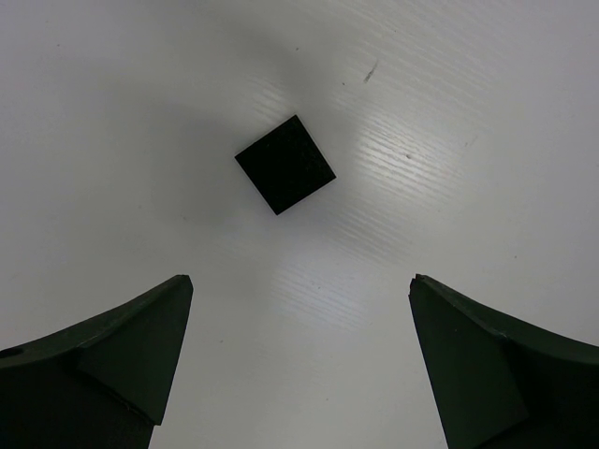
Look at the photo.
1. Ignoring left-right and up-down, how far ahead of the fingers along the gripper's axis is the square black lego? Reply in plain English.
The forward distance from the fingertips along the approach axis to the square black lego is 10.7 cm.
2. Please check if the fingers are aligned to the square black lego within 4 cm. (yes/no)
yes
